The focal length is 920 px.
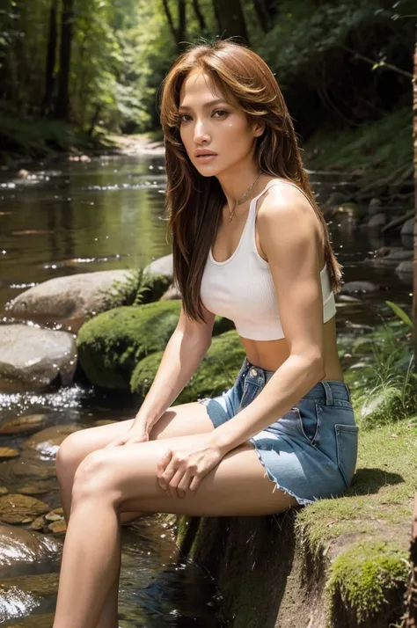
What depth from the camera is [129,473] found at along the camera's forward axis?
2.44m

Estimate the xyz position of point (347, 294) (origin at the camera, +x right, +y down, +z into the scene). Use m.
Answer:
(1.19, -0.17, 7.87)

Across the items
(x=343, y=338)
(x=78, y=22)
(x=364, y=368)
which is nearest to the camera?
(x=364, y=368)

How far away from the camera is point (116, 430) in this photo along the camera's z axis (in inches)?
113

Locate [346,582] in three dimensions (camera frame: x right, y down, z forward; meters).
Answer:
(0.31, 0.61, 2.09)

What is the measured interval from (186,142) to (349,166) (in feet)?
49.6

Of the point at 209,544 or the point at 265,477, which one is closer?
the point at 265,477

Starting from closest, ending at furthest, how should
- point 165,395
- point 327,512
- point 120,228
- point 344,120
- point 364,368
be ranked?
point 327,512
point 165,395
point 364,368
point 120,228
point 344,120

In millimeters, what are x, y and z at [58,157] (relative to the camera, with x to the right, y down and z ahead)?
(-4463, -4673, 27359)

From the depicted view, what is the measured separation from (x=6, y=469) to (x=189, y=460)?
245 centimetres

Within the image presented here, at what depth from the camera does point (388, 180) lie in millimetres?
13352

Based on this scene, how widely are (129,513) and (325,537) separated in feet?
2.22

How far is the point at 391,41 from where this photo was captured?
16922 millimetres

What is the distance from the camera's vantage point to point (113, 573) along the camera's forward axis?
2361mm

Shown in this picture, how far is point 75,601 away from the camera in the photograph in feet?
7.50

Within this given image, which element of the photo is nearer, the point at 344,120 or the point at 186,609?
the point at 186,609

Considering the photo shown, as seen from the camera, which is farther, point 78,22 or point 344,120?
point 78,22

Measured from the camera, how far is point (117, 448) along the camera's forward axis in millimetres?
2516

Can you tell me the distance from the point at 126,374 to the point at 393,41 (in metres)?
12.6

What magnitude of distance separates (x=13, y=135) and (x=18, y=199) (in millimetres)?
9987

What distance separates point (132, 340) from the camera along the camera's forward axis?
5.94m

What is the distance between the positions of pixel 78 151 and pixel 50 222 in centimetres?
1753

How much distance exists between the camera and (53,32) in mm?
31641
